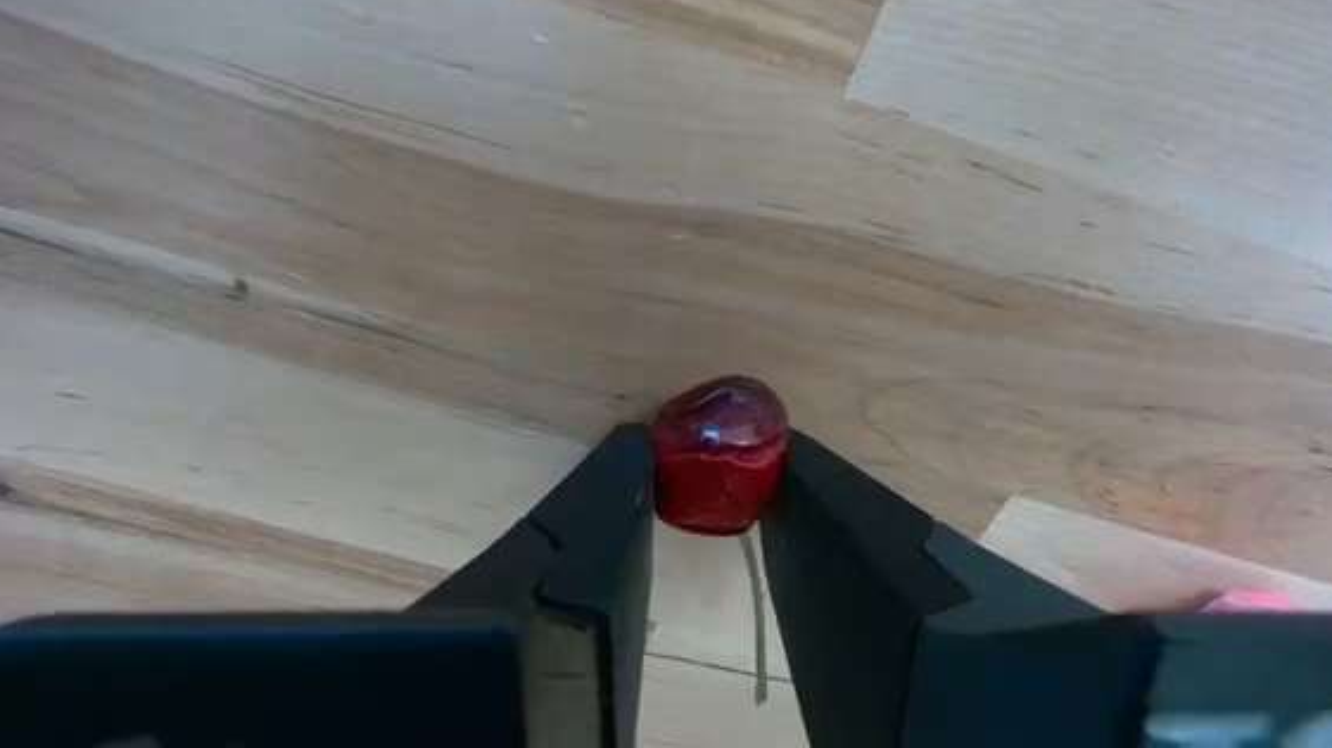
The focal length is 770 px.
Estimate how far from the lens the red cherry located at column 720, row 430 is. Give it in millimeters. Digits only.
92
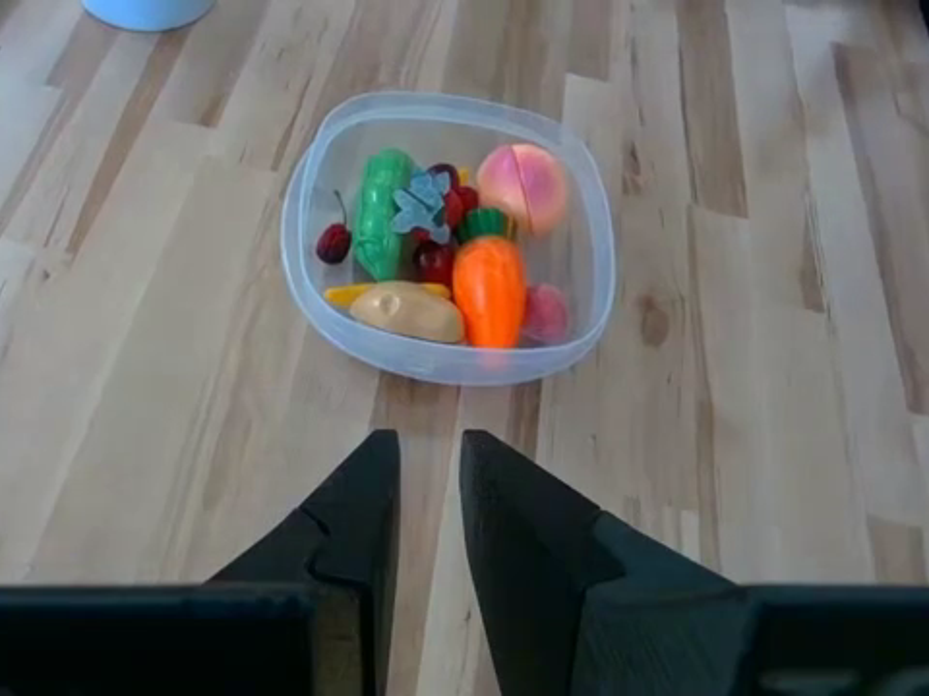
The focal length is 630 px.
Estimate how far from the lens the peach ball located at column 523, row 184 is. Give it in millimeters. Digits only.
340
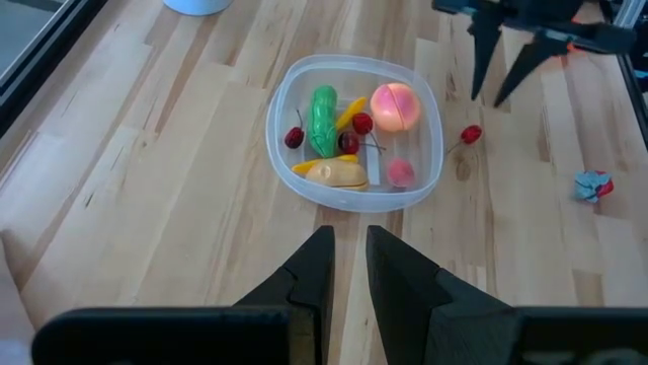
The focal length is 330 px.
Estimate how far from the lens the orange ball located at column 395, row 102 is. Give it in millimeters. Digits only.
338
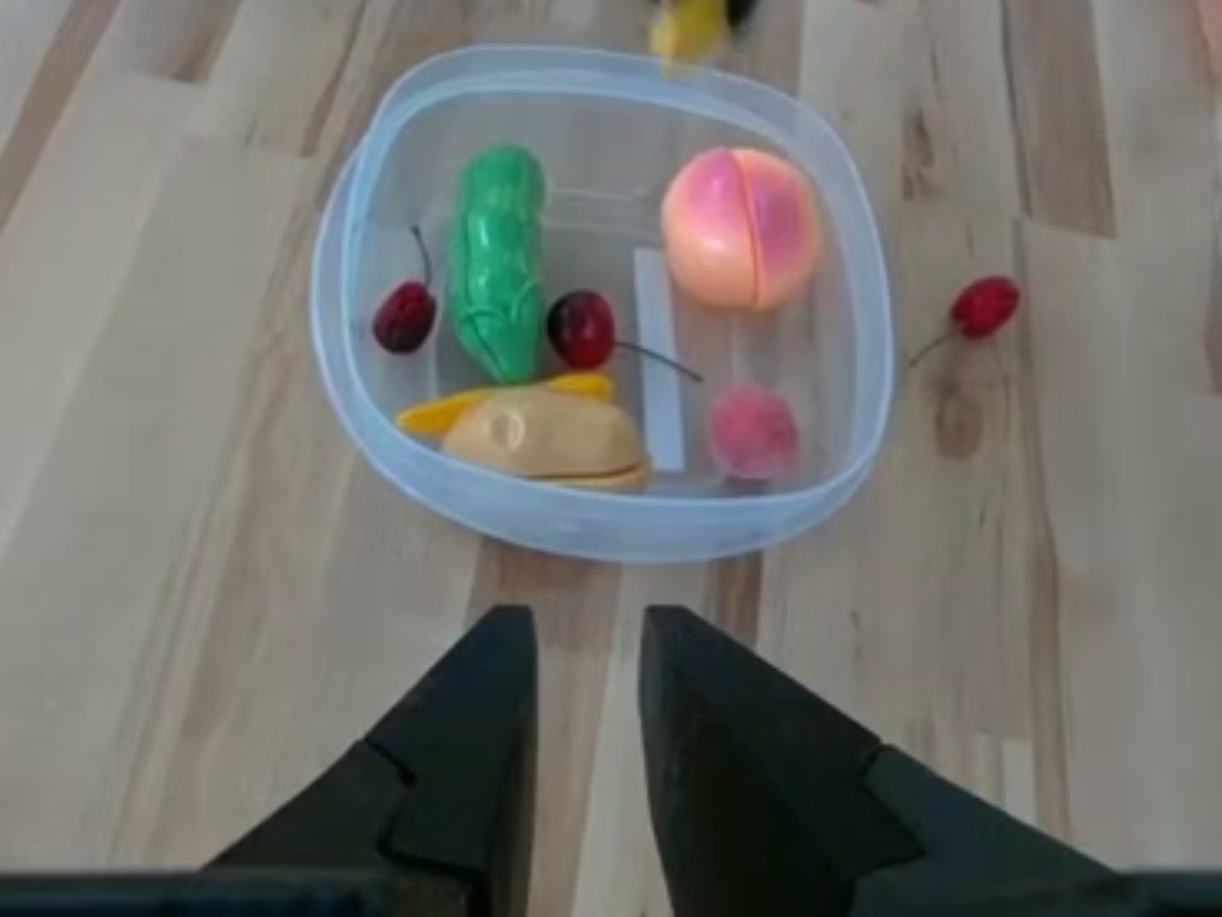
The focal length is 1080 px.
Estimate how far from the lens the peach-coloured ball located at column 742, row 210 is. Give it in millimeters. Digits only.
337
